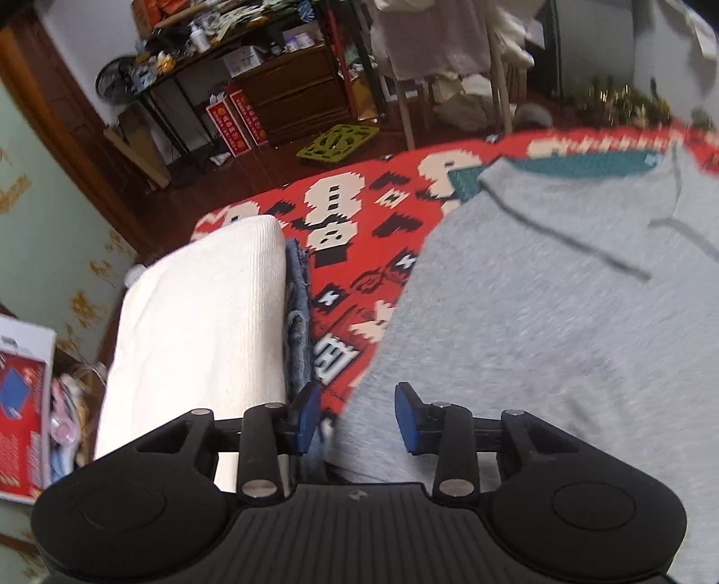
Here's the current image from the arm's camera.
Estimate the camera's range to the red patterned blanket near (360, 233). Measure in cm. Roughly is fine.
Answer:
30 cm
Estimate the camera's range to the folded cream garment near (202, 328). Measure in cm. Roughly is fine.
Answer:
18 cm
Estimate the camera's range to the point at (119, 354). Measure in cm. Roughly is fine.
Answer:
20 cm
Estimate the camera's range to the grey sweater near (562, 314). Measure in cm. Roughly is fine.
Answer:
19 cm
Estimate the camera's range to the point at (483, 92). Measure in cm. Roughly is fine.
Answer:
119 cm
